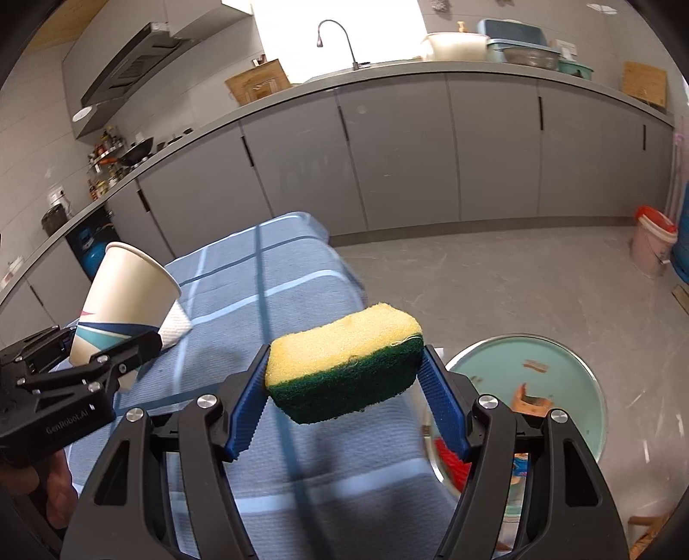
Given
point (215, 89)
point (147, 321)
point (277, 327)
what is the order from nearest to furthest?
point (147, 321), point (277, 327), point (215, 89)

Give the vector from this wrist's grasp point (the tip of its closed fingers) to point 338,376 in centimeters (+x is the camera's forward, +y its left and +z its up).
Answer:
(-3.0, 0.4, 0.0)

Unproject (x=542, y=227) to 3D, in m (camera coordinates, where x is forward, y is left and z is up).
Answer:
(1.009, -0.957, 0.271)

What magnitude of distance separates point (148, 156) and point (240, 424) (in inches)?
78.25

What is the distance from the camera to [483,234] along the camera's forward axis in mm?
1107

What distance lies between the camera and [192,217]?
1.256 m

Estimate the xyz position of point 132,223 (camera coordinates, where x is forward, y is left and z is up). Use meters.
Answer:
(1.318, 1.413, 0.397)

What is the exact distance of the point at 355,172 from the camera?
3.345ft

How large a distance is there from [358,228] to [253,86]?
1034 millimetres

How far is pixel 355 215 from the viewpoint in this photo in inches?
45.29

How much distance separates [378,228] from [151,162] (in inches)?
49.83

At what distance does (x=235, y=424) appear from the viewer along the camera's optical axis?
2.52 inches

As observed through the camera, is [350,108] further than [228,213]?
No

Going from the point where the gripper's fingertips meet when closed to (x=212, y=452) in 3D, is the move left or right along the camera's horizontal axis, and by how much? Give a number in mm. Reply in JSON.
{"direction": "left", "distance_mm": 34}

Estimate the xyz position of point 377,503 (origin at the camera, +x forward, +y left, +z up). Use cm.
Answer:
(10.5, -1.7, -11.7)

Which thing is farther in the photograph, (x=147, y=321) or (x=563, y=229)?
(x=563, y=229)

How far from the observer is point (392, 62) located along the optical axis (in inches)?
42.22

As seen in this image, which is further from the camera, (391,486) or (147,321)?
(147,321)

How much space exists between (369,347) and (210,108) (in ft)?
6.355

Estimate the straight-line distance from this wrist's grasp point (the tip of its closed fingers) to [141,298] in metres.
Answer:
0.130

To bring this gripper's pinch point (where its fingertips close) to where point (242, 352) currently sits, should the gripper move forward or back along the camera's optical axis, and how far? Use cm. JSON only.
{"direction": "forward", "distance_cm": 9.3}

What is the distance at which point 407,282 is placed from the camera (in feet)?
3.258

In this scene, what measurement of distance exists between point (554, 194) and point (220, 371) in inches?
53.56

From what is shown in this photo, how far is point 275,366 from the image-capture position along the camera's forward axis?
10.1 cm

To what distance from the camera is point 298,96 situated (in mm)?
824

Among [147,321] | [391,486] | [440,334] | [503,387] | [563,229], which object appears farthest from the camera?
[563,229]

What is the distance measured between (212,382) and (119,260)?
130 millimetres
